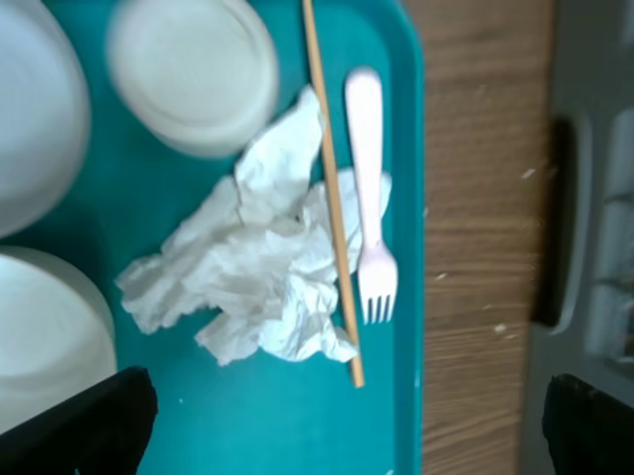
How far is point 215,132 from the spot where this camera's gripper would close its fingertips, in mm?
108

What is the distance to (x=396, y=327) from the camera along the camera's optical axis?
0.949 feet

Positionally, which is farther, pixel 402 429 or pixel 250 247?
pixel 402 429

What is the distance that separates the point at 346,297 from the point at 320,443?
116 millimetres

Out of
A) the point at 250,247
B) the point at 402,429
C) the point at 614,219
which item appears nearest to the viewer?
the point at 250,247

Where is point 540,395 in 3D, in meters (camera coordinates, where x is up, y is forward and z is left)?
(-0.123, 0.318, -0.174)

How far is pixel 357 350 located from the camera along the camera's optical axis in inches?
10.82

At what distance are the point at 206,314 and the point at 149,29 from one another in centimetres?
16.4

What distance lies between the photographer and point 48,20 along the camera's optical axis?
20.6 centimetres

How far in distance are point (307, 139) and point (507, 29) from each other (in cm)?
15.1

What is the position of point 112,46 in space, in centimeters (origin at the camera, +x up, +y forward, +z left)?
(6.5, 15.0, 6.9)

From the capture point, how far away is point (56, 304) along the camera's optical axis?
0.24 metres

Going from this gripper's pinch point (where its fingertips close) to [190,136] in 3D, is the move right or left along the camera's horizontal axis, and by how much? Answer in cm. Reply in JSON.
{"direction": "left", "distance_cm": 5.3}

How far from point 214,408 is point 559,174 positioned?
28.1cm

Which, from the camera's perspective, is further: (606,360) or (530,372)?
(530,372)

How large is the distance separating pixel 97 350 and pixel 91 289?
0.134 ft

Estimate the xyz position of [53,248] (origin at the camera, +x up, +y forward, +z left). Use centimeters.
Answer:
(-0.6, 24.0, 14.0)

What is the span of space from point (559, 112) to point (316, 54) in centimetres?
16.5

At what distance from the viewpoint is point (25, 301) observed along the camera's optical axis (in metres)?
0.24

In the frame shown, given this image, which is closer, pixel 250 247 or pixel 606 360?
pixel 250 247

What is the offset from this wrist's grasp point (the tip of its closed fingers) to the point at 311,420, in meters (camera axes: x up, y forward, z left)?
(-0.092, 0.201, 0.011)

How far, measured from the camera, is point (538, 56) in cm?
26.6

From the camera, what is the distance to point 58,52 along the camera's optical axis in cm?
21.2

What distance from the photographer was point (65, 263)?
230mm

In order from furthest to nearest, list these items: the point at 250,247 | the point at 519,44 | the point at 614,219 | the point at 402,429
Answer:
1. the point at 402,429
2. the point at 519,44
3. the point at 614,219
4. the point at 250,247

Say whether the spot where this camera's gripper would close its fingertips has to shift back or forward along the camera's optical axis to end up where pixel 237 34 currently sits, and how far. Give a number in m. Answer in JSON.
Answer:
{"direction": "forward", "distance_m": 0.059}

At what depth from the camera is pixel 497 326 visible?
12.28 inches
